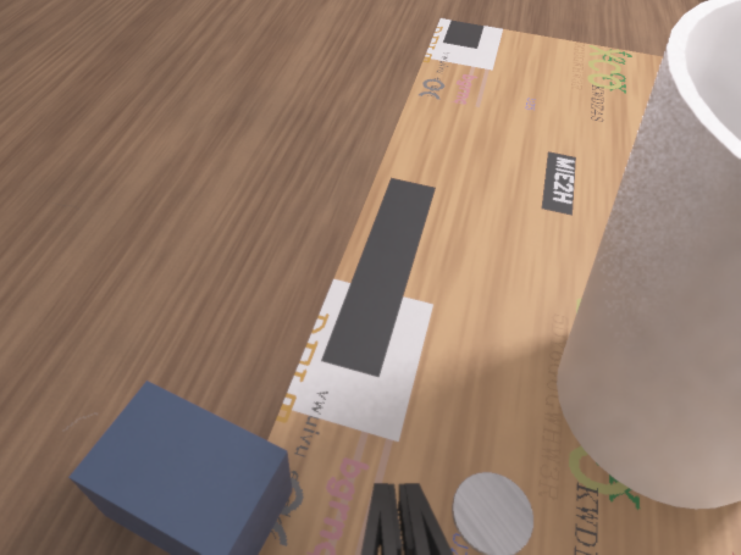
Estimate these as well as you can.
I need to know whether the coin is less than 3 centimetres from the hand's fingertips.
no
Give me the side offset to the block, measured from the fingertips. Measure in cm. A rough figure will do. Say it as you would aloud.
left five centimetres
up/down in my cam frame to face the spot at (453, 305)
up
